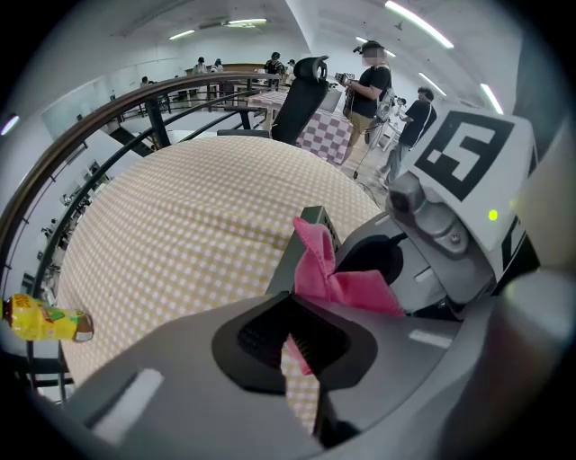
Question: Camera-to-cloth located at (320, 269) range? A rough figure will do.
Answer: It's roughly 100 mm from the lens.

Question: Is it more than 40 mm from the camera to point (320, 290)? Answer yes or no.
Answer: yes

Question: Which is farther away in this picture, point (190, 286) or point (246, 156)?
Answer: Point (246, 156), I'd say.

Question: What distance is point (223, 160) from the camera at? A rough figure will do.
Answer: The camera is 327 mm from point (223, 160).

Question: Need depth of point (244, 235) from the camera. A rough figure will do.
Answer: Roughly 234 mm from the viewpoint.

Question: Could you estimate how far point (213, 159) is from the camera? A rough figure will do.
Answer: 324 mm or so.

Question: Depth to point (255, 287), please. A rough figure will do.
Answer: 195 mm or so.

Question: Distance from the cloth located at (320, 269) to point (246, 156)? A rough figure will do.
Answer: roughly 367 mm

